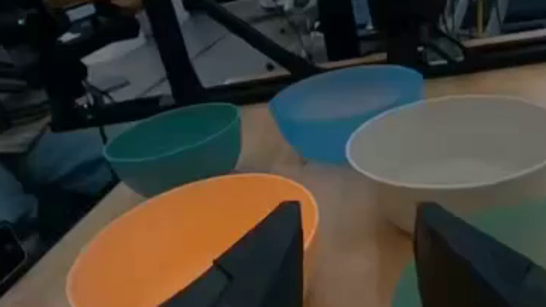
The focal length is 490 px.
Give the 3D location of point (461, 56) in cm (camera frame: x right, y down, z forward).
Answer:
(28.0, -14.5, 70.0)

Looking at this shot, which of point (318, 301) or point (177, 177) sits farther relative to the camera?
point (177, 177)

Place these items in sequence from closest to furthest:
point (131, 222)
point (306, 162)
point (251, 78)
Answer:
point (131, 222) < point (306, 162) < point (251, 78)

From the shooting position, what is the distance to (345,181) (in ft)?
1.603

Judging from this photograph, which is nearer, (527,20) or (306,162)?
(306,162)

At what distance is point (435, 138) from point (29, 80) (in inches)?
28.78

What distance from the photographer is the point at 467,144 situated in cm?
46.3

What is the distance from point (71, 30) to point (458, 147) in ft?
2.431

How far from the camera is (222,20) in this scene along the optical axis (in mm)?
751

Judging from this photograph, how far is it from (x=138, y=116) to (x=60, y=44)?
18.5 cm

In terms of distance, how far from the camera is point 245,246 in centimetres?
8.2

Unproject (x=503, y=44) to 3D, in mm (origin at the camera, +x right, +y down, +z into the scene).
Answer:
(358, -170, 725)

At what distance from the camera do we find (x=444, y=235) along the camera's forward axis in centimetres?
8.3

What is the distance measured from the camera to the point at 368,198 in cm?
44.8

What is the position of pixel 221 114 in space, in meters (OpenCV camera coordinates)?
(-0.059, -0.045, 0.568)

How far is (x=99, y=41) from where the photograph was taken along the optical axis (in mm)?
941

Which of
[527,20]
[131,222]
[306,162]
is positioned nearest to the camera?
[131,222]

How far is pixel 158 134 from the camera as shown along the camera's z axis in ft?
1.944

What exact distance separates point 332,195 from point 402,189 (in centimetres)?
13.6

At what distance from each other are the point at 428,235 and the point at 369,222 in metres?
0.330

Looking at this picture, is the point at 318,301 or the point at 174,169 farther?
the point at 174,169

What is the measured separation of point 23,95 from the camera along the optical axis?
898mm

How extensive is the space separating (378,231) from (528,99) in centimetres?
30.6
